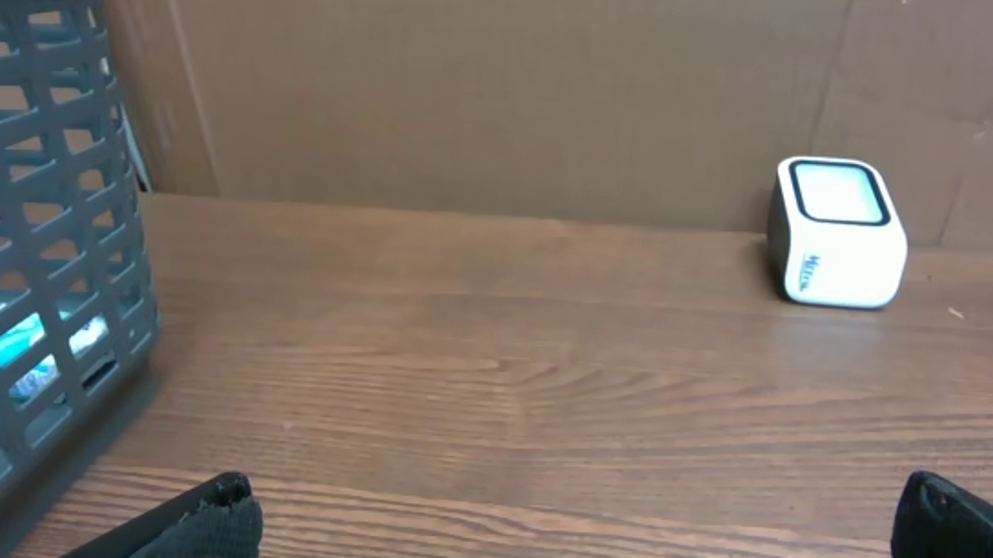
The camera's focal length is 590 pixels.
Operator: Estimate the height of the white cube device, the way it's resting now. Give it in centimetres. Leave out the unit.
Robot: 8.8
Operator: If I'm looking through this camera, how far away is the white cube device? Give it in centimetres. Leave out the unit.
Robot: 45.7
